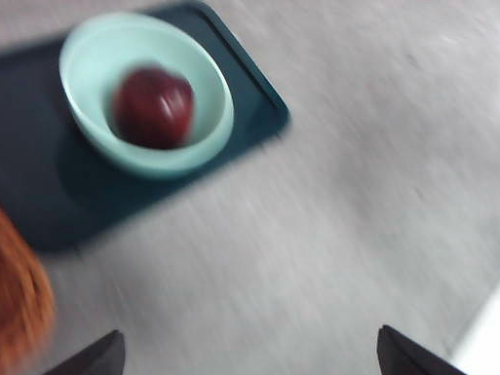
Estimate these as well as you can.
How close are the fingertips to the bowl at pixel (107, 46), distance-wise (centimetres)? Say it as you would aloud.
Thirty centimetres

How close are the fingertips to the dark tray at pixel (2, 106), distance-wise (centimetres)? Say it as you would aloud.
Thirty-one centimetres

